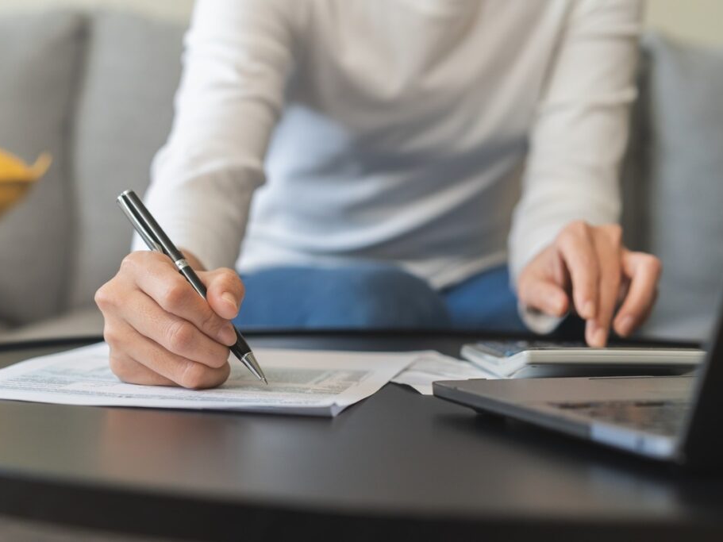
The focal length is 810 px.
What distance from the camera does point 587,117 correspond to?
48.2 inches

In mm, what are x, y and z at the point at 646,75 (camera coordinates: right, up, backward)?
(625, 429, -1766)

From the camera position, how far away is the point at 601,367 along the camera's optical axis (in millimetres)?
549

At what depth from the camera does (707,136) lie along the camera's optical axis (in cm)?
166

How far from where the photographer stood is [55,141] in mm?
1725

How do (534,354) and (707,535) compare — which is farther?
(534,354)

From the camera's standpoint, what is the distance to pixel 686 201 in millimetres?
1667

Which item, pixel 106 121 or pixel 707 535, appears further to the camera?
pixel 106 121

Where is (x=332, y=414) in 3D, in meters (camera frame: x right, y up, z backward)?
(-0.02, -0.08, -0.43)

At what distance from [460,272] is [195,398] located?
89 centimetres

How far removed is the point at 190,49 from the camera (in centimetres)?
107

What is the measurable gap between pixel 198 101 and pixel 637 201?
1124mm

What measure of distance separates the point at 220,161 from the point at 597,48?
0.69m

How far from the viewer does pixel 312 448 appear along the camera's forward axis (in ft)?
1.18

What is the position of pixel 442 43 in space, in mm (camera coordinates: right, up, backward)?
(125, 351, -1246)

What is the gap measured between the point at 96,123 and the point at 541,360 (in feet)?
4.63

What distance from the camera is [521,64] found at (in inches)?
51.0

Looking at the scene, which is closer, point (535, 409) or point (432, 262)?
point (535, 409)

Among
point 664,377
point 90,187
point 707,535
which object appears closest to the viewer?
point 707,535

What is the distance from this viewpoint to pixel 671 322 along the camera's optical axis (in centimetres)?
155

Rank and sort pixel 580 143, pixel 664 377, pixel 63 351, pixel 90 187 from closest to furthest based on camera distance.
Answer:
pixel 664 377 < pixel 63 351 < pixel 580 143 < pixel 90 187

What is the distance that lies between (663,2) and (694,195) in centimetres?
59

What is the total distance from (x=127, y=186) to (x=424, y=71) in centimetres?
75
